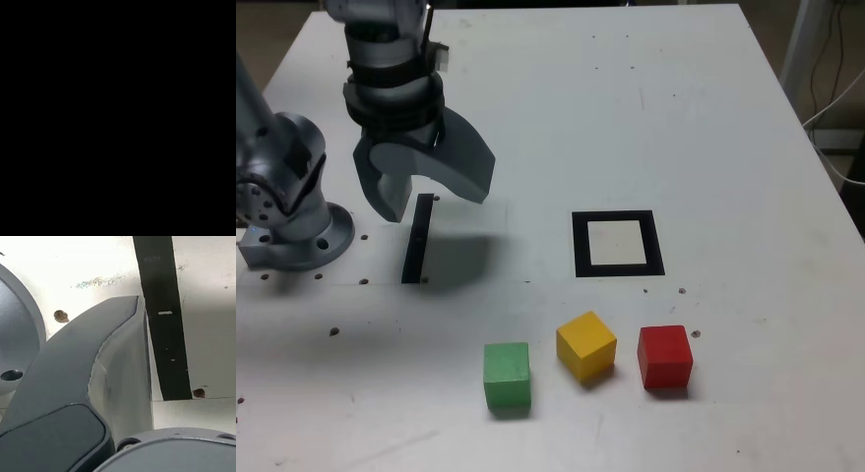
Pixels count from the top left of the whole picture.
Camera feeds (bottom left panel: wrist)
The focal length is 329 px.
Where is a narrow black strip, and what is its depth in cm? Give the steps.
Location: (158, 279)
Opposite edges: (141, 282), (176, 277)
Apparent size = √((176 − 141)² + (282 − 277)²) = 35 px
Real size ≈ 1.9 cm
Distance = focal length × real size ÷ apparent size = 329 × 1.9 ÷ 35 = 17.9 cm
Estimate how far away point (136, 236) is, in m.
0.170
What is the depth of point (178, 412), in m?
0.233
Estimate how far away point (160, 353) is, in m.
0.207
